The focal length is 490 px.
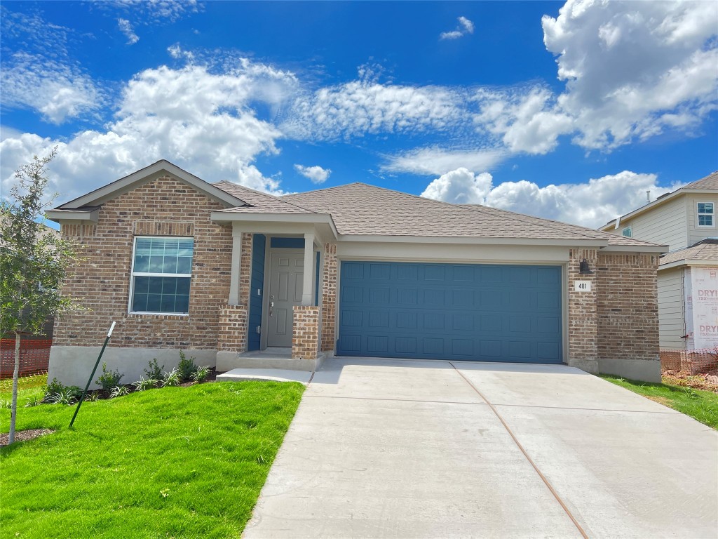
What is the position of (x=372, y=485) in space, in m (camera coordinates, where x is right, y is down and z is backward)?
(0.13, 2.07, -4.73)

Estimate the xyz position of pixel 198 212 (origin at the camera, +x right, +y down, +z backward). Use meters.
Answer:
(-3.36, -1.20, -10.33)

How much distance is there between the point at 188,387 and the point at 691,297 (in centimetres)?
1553

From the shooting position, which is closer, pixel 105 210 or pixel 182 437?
pixel 182 437

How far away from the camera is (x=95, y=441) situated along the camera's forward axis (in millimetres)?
5828

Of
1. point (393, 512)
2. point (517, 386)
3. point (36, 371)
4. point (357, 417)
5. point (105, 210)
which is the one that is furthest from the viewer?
point (36, 371)

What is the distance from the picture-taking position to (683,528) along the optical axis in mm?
4152

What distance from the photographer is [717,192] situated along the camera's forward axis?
17391 millimetres

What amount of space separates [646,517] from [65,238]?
10.8 m

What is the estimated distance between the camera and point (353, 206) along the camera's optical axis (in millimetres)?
13695

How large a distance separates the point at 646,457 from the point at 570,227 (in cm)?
781

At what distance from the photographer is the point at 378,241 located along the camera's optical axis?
37.0 ft

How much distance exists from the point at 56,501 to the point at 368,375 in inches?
222

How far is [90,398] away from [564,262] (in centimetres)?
1018

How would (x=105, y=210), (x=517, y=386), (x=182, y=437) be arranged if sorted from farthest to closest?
1. (x=105, y=210)
2. (x=517, y=386)
3. (x=182, y=437)

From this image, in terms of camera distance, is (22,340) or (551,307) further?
(22,340)

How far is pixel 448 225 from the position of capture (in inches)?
478

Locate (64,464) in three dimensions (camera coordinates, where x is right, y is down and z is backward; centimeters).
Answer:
(-309, 204, -517)

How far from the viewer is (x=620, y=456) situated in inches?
219

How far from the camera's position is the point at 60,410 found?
7.77 m

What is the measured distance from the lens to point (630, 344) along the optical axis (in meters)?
11.5

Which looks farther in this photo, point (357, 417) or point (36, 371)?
point (36, 371)

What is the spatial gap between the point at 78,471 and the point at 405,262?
8071 mm
